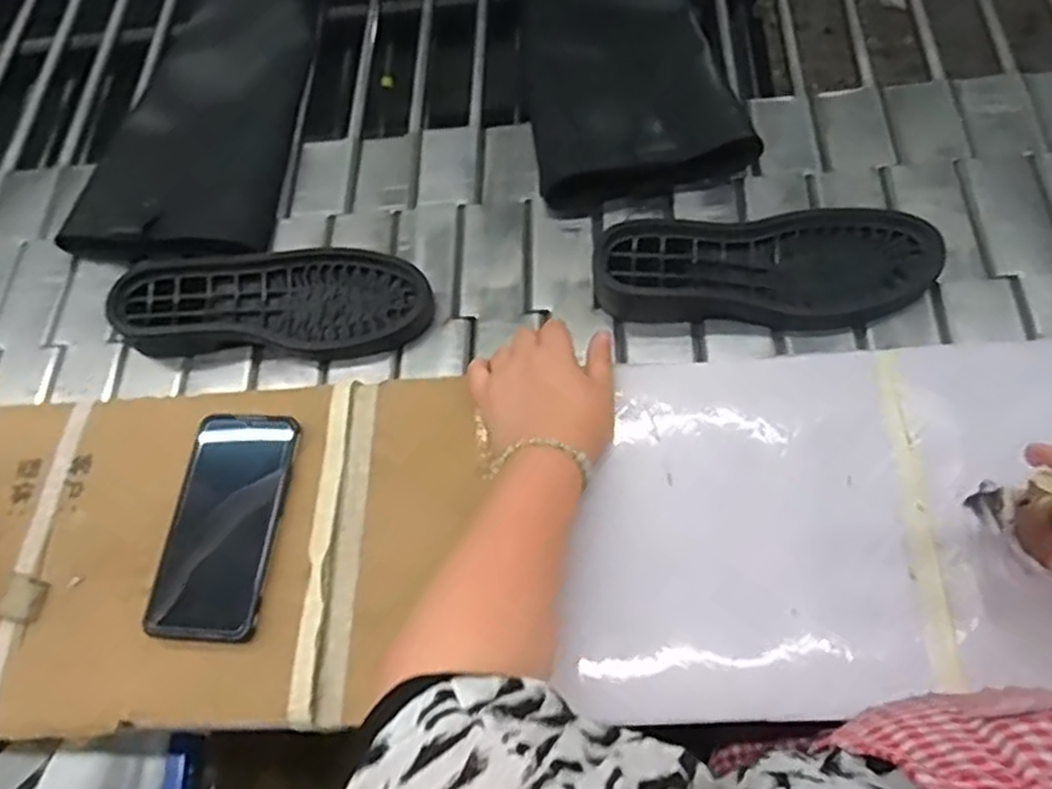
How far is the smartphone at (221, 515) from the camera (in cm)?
55.1
